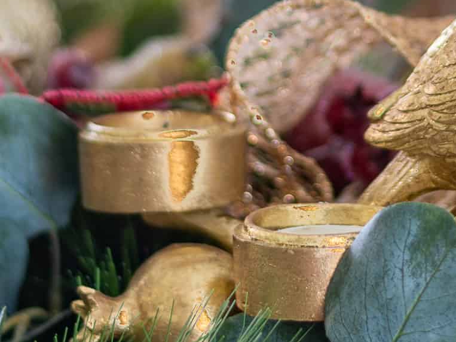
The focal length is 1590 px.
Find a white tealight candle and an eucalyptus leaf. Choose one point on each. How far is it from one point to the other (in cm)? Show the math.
White tealight candle: pixel (322, 230), depth ≈ 45.8 cm
Eucalyptus leaf: pixel (419, 313), depth ≈ 42.1 cm
Offset across the image ≈ 3.3 cm
Depth offset = 45.8 − 42.1 = 3.7 cm
Distance = √(offset across the image² + depth offset²) = √(3.3² + 3.7²) = 5.0 cm
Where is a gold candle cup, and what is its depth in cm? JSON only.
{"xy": [162, 161], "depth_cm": 48.3}
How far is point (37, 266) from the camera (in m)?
0.520
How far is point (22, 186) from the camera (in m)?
0.502
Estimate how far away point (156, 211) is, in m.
0.488
